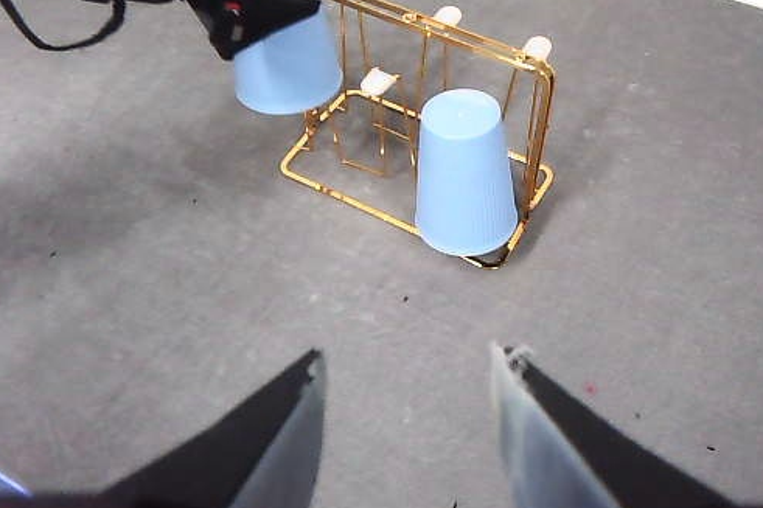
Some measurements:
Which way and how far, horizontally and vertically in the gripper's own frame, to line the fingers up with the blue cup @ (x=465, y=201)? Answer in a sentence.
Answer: Go 0.032 metres to the right and 0.090 metres down.
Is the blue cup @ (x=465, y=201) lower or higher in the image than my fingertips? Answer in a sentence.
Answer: The blue cup @ (x=465, y=201) is higher in the image.
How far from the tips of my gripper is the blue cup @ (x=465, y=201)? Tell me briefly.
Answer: Looks like 0.383 metres.
